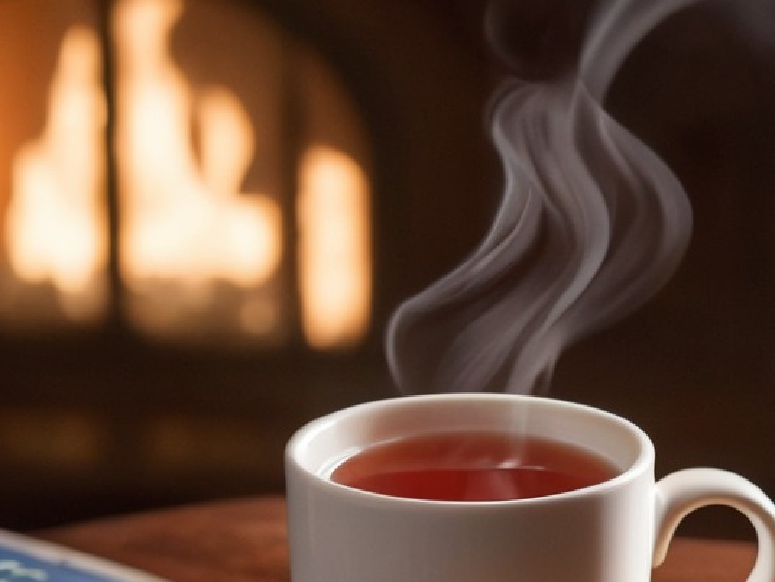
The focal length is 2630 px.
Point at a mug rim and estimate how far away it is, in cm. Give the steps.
Location: (474, 406)
Opposite edges: (285, 449), (651, 442)
Span in pixels = √((651 - 285)² + (449 - 442)²) = 366 px
True span ≈ 9.1 cm
Distance from the camera = focal length × true span / span in pixels = 2630 × 9.1 / 366 = 65.4 cm
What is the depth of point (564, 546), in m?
0.604
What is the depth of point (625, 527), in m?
0.618
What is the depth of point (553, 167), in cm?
78.9
